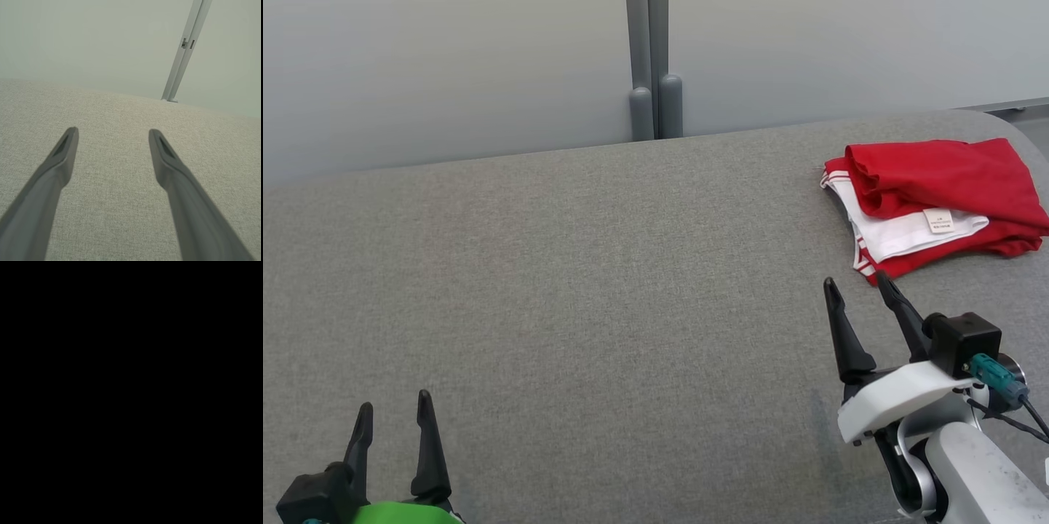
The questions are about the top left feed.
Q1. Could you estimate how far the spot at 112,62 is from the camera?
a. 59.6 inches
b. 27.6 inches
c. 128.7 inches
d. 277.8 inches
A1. b

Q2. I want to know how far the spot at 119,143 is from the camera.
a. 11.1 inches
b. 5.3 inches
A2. a

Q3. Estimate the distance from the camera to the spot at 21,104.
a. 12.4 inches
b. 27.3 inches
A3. a

